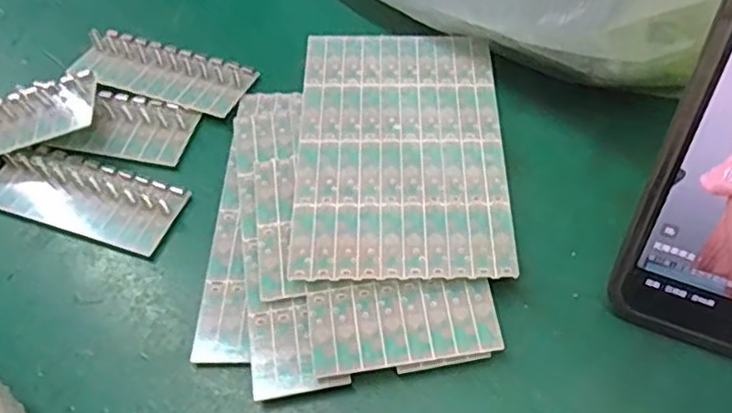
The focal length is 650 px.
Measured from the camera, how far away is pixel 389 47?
30.0cm

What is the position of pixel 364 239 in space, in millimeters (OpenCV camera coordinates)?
(0, 12, 236)

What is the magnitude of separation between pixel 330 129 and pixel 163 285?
8.8 cm

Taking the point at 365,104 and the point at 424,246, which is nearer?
the point at 424,246

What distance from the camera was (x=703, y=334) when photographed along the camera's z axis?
21.0 cm

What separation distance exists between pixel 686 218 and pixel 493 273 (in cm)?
6.5

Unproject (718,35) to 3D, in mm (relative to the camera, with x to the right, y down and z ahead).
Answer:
(89, -43, 162)

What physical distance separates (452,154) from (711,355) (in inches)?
4.75

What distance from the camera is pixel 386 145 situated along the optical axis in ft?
0.86

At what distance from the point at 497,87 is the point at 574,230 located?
0.237ft

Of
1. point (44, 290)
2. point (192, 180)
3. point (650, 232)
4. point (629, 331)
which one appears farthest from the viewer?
point (192, 180)

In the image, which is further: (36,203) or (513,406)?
(36,203)

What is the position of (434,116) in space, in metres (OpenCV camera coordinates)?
(0.029, -0.036, 0.273)

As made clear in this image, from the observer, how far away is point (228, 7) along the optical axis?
0.35 metres

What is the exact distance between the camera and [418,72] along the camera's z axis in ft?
0.95

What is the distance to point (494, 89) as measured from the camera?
0.28m

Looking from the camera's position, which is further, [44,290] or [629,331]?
[44,290]

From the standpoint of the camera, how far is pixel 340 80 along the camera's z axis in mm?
287

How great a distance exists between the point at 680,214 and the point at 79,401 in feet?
0.68

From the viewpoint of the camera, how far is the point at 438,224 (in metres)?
0.24

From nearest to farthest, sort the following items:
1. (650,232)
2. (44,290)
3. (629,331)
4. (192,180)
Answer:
(650,232)
(629,331)
(44,290)
(192,180)

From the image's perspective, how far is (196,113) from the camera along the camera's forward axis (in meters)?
0.30

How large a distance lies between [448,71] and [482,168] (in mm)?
56
